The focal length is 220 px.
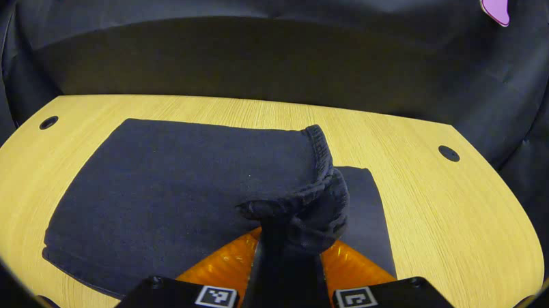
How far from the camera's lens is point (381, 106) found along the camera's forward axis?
15.64 inches

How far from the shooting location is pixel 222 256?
0.353 ft

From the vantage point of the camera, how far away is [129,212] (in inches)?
6.46

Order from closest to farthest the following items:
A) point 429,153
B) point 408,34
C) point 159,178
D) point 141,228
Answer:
point 141,228
point 159,178
point 408,34
point 429,153

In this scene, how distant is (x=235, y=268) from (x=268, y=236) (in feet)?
0.146

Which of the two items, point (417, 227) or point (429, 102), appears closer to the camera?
point (417, 227)

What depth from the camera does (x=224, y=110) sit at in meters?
0.375

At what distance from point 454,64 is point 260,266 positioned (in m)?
0.508

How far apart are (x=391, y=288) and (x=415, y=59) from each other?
41.6cm

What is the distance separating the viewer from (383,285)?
6.7 cm

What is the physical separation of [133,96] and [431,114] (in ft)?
2.210

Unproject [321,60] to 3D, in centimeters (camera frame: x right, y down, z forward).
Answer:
(7.5, -17.7, 32.6)

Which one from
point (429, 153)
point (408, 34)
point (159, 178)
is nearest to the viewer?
point (159, 178)

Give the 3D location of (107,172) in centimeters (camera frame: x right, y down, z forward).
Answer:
(-18.8, 2.6, 19.2)

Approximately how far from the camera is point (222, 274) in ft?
0.299

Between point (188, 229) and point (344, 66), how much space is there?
353mm

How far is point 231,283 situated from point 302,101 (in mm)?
365

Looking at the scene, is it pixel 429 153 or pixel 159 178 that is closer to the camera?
pixel 159 178

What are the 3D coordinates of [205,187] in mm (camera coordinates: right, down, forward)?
(-69, 37, 206)

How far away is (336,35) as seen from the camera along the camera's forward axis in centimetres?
29.1

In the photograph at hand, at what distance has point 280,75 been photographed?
34.9cm

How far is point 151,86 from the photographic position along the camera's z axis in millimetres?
373

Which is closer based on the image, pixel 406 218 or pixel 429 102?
pixel 406 218
